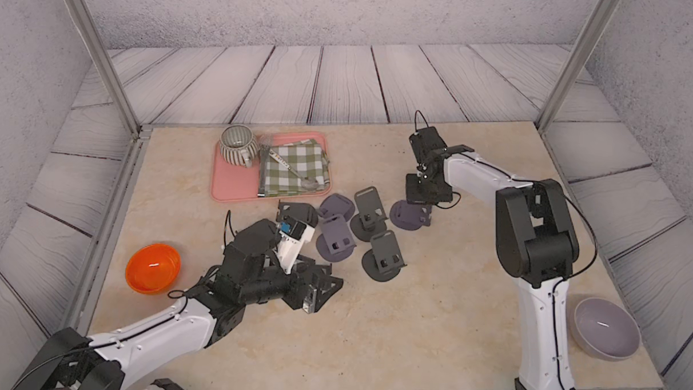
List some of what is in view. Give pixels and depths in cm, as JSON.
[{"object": "green checkered cloth", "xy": [307, 158], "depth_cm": 114.4}, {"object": "white handled spoon", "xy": [311, 183], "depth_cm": 107.8}]
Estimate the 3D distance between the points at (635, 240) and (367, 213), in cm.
57.4
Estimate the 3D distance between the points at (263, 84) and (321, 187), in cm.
32.8
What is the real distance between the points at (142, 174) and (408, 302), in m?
0.741
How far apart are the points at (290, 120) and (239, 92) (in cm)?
17.3
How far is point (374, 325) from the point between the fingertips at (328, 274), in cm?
16.2
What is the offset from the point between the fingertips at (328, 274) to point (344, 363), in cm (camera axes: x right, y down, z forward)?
3.1, 17.4, 1.0
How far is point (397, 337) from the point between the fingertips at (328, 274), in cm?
19.9
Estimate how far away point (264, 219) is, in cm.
101.4
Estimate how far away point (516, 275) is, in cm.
60.5
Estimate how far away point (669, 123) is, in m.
0.832
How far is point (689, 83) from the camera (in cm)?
78.4
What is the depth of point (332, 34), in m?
1.064
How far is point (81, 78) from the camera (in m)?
1.024
